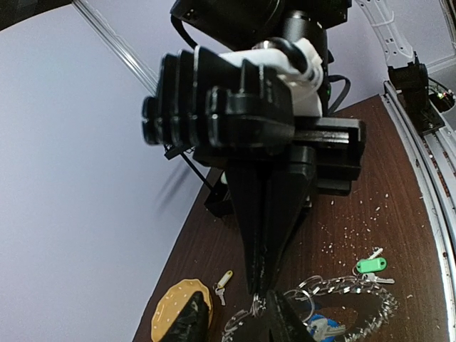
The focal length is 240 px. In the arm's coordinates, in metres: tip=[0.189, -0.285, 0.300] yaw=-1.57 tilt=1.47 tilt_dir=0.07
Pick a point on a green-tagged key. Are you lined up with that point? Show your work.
Green-tagged key: pixel (375, 265)
Where the gripper would land if lowered vertically: below the picture
Offset right in the picture ≈ 0.060 m
Offset up in the picture ≈ 0.144 m
Picture right, in the arm's axes = (cos(yaw), sin(yaw)) = (cos(-1.57), sin(-1.57)) = (0.001, -1.000)
Picture up, in the arm's axes = (-sin(yaw), cos(yaw)) = (1.000, 0.001)
Move = offset right × picture right + offset up × picture up = 0.060 × (0.001, -1.000) + 0.144 × (1.000, 0.001) = (0.144, -0.060) m
New position = tip + move = (0.189, -0.285) + (0.144, -0.060) = (0.333, -0.345) m
Distance to move = √(0.144² + (-0.060)²) = 0.156 m
Lined up (within 0.02 m)? 0.156 ≥ 0.02, so no
